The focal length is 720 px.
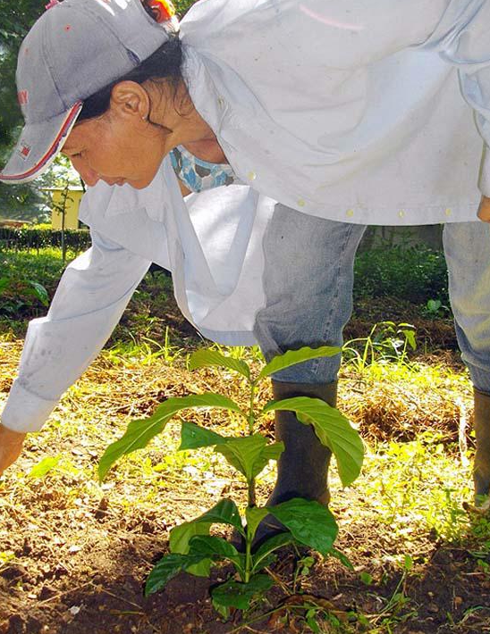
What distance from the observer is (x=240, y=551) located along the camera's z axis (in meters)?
1.48

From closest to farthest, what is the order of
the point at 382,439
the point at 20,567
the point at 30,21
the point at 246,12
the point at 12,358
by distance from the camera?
1. the point at 246,12
2. the point at 20,567
3. the point at 382,439
4. the point at 12,358
5. the point at 30,21

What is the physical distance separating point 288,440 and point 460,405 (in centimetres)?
110

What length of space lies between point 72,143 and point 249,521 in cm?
75

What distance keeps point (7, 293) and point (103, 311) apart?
2402 millimetres

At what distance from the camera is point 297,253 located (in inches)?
57.5

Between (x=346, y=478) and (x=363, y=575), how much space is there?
341 millimetres

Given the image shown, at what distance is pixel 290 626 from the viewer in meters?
1.32

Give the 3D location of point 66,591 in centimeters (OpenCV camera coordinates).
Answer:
(-35, 54, 142)

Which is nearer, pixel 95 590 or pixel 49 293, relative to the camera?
pixel 95 590

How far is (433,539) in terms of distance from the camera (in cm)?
162

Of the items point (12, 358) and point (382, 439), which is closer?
point (382, 439)

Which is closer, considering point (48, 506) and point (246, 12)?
point (246, 12)

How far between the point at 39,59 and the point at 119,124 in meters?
0.17

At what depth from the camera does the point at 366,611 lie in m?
1.38

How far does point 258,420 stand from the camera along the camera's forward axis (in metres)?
2.27

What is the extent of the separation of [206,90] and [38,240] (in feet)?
32.0

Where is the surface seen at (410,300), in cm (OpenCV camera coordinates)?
(105, -10, 458)

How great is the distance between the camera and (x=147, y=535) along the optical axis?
158cm

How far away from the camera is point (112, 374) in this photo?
268cm

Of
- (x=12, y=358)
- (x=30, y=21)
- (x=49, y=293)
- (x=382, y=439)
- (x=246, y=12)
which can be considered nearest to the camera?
(x=246, y=12)

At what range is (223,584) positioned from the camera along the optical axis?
4.38ft

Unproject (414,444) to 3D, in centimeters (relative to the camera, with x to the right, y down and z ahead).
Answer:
(50, 37, 212)
